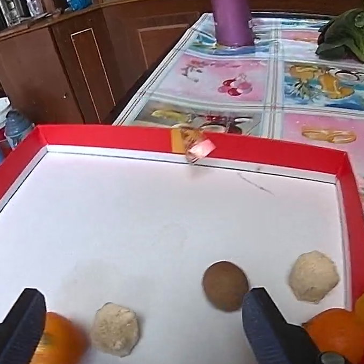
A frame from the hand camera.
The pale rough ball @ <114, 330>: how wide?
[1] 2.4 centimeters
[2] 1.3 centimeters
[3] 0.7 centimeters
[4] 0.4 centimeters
[1]
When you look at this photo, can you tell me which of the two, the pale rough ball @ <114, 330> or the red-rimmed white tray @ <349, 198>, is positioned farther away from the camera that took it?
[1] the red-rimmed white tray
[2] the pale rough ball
[1]
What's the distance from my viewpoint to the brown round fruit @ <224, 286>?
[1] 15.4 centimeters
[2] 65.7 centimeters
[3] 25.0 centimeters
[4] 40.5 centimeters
[1]
